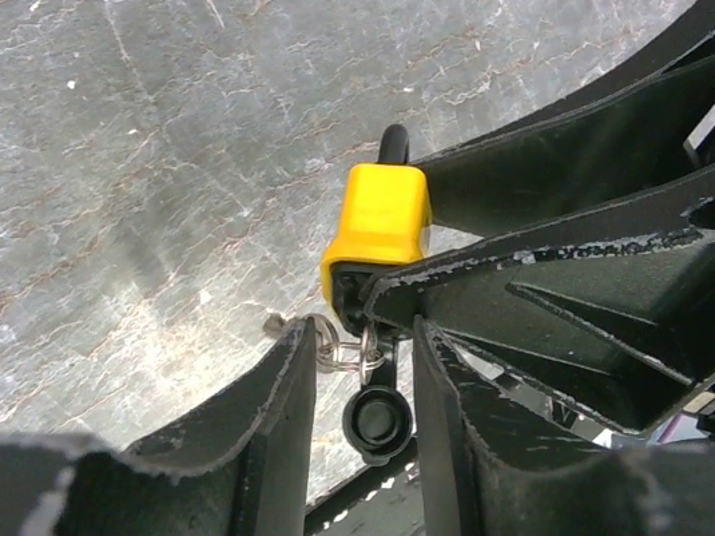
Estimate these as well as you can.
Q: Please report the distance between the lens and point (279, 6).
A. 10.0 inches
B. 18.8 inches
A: A. 10.0 inches
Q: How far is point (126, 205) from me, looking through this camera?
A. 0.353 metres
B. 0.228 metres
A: B. 0.228 metres
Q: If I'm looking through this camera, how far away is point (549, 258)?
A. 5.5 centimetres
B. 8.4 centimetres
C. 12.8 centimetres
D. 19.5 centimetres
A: C. 12.8 centimetres
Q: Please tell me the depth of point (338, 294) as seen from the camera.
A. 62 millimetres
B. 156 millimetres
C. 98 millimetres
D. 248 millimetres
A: B. 156 millimetres
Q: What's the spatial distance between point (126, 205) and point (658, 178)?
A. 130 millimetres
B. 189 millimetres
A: B. 189 millimetres
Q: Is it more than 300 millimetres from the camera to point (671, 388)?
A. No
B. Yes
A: A. No
